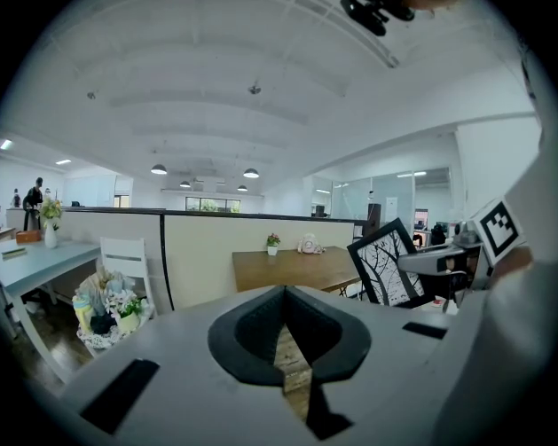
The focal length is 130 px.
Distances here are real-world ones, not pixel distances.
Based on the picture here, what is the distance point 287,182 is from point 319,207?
198.3 cm

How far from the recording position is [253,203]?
19.689 ft

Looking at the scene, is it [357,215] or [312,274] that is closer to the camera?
[312,274]

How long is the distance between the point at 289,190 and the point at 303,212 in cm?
104.7

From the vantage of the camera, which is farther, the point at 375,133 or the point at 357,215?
the point at 357,215

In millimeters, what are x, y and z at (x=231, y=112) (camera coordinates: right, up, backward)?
(-1252, 2867, -2757)

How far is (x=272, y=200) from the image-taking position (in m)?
5.341

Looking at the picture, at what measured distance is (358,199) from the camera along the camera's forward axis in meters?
3.874

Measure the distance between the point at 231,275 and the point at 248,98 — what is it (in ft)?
11.846

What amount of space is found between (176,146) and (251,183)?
3442mm

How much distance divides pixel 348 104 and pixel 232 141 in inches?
138.79

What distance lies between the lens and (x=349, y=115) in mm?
2029

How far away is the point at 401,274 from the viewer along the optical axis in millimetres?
158

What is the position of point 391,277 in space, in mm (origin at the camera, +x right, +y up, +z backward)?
(181, -88, -169)

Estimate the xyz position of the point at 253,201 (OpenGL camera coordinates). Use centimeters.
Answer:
(-118.0, 97.8, -601.8)

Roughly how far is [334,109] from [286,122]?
1.409m

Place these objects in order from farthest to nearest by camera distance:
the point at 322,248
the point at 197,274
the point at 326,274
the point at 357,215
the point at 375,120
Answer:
the point at 357,215, the point at 375,120, the point at 322,248, the point at 197,274, the point at 326,274

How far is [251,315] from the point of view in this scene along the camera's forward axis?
2.64 inches

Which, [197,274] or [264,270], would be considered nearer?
[264,270]

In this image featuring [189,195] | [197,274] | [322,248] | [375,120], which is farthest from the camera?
[189,195]

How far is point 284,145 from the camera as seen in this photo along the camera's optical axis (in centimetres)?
427.5

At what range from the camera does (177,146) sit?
12.194ft

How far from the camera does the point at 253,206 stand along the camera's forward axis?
5.965 meters
